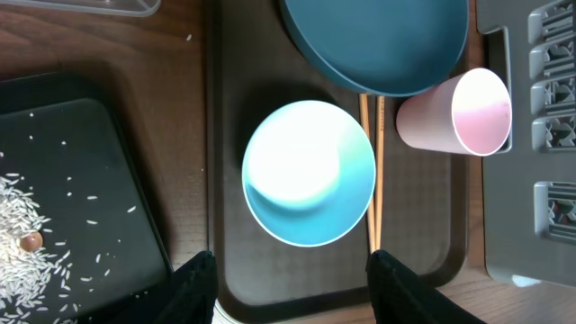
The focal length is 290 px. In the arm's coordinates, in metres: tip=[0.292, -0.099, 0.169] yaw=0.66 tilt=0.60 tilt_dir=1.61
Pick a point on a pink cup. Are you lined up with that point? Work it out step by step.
Pink cup: pixel (445, 118)
Where the gripper would land if it went straight down: (216, 203)
Gap right in the picture ≈ 0.180 m
Gap up in the picture ≈ 0.075 m
Picture right, in the arm's axes = (cos(yaw), sin(yaw)) = (cos(0.66), sin(0.66)) = (0.790, 0.613)
Picture up, in the arm's axes = (-sin(yaw), cos(yaw)) = (-0.613, 0.790)
Move = gap right × picture right + gap up × picture up = 0.180 × (0.790, 0.613) + 0.075 × (-0.613, 0.790) = (0.096, 0.170) m
Target = tip + move = (0.292, -0.099) + (0.096, 0.170) = (0.388, 0.071) m
Distance to move = √(0.096² + 0.170²) = 0.195 m
Lined up (within 0.02 m)? 0.195 ≥ 0.02, so no
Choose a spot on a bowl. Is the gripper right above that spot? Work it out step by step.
Bowl: pixel (309, 166)
Where the gripper would land if it went straight down: (216, 203)
Gap right in the picture ≈ 0.088 m
Gap up in the picture ≈ 0.034 m
Picture right, in the arm's axes = (cos(yaw), sin(yaw)) = (cos(0.66), sin(0.66)) = (0.790, 0.613)
Picture up, in the arm's axes = (-sin(yaw), cos(yaw)) = (-0.613, 0.790)
Move = gap right × picture right + gap up × picture up = 0.088 × (0.790, 0.613) + 0.034 × (-0.613, 0.790) = (0.049, 0.081) m
Target = tip + move = (0.292, -0.099) + (0.049, 0.081) = (0.341, -0.018) m
Distance to move = √(0.049² + 0.081²) = 0.095 m
Lined up (within 0.02 m)? 0.095 ≥ 0.02, so no
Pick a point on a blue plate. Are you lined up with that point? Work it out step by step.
Blue plate: pixel (382, 45)
Where the gripper would land if it went straight down: (216, 203)
Gap right in the picture ≈ 0.169 m
Gap up in the picture ≈ 0.162 m
Picture right, in the arm's axes = (cos(yaw), sin(yaw)) = (cos(0.66), sin(0.66)) = (0.790, 0.613)
Picture up, in the arm's axes = (-sin(yaw), cos(yaw)) = (-0.613, 0.790)
Move = gap right × picture right + gap up × picture up = 0.169 × (0.790, 0.613) + 0.162 × (-0.613, 0.790) = (0.034, 0.232) m
Target = tip + move = (0.292, -0.099) + (0.034, 0.232) = (0.326, 0.133) m
Distance to move = √(0.034² + 0.232²) = 0.234 m
Lined up (within 0.02 m)? 0.234 ≥ 0.02, so no
